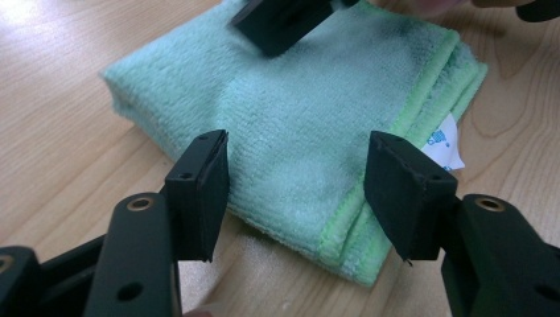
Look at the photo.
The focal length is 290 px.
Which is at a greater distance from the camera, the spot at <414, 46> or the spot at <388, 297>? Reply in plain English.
When the spot at <414, 46> and the spot at <388, 297> are compared by camera distance, the farther is the spot at <414, 46>.
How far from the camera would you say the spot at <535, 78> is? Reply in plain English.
The spot at <535, 78> sits 0.147m from the camera.
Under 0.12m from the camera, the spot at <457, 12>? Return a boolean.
False
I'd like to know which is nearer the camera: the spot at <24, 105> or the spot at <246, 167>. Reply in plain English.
Comparing the spot at <24, 105> with the spot at <246, 167>, the nearer to the camera is the spot at <246, 167>.
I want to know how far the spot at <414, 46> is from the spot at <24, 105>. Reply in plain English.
From the spot at <414, 46> to the spot at <24, 105> it is 0.187m.
